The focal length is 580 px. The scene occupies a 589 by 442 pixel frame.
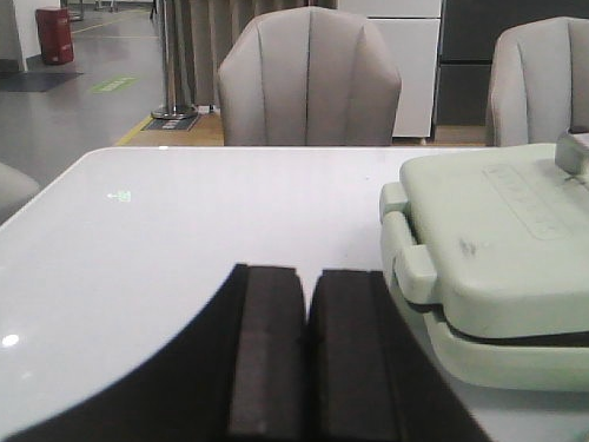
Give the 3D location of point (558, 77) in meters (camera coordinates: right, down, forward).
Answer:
(0.628, -0.341, 1.342)

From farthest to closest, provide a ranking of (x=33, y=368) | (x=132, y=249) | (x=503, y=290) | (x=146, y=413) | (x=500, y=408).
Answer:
(x=132, y=249), (x=33, y=368), (x=500, y=408), (x=503, y=290), (x=146, y=413)

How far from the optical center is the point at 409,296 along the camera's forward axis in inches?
15.69

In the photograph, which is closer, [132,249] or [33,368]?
[33,368]

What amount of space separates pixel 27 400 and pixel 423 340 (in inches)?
11.28

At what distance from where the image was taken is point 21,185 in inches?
30.12

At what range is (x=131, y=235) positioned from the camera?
651 mm

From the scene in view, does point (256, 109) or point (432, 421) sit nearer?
point (432, 421)

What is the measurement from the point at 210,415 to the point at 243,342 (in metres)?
0.020

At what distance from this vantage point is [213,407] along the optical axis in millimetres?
73

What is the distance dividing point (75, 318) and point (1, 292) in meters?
0.092

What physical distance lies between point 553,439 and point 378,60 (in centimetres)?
126.4

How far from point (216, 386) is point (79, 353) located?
1.385 ft

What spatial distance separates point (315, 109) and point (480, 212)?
123.9 cm

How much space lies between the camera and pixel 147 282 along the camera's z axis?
1.834ft

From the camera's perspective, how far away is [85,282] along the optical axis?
22.05 inches

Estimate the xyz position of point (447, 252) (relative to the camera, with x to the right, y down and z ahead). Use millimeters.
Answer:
(104, 22, 394)

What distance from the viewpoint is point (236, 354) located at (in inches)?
3.42

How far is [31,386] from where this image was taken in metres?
0.429

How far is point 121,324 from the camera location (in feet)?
1.626

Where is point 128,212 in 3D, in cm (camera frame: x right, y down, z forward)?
(-19.9, -1.0, 70.3)

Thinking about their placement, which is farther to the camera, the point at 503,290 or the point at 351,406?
the point at 503,290

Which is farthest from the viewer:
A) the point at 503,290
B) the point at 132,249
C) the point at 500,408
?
the point at 132,249
